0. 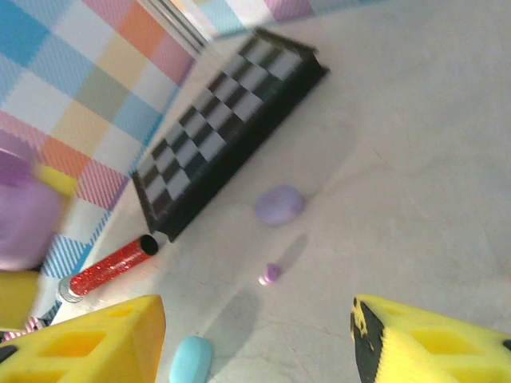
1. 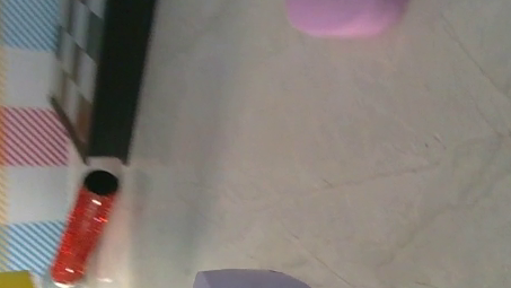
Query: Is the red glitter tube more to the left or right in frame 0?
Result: left
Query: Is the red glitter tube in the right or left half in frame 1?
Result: left
